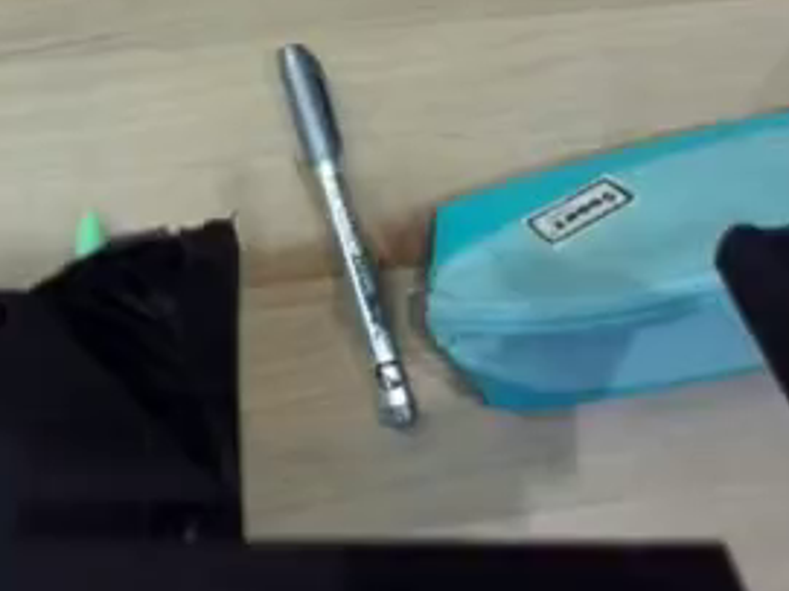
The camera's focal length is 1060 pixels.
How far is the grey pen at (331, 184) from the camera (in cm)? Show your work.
Physical size ≈ 14.0 cm
Endpoints: (293, 44), (398, 425)
Size in the image = √((398 - 293)² + (425 - 44)²) = 395 px
Distance from the camera = focal length × physical size / size in the image = 1060 × 14.0 / 395 = 37.6 cm
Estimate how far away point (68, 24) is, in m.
0.388
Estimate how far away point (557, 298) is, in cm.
32.7
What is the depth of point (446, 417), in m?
0.378
